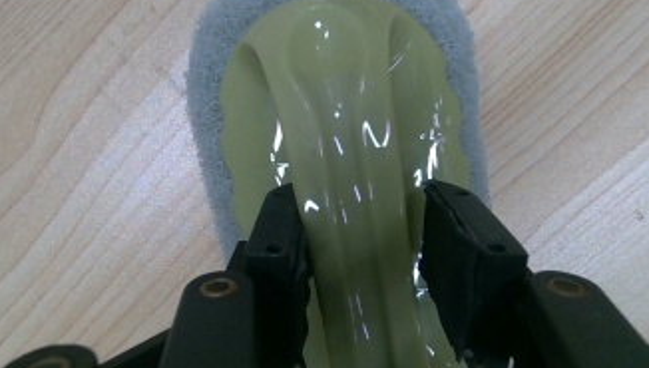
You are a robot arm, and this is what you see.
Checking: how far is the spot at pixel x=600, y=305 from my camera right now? Estimated at 6.7 cm.
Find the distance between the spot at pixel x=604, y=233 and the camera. Maybe 14.1 cm.
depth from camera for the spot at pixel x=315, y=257 Approximately 8.8 cm.
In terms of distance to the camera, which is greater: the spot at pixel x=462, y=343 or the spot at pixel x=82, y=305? The spot at pixel x=82, y=305, it's more distant.
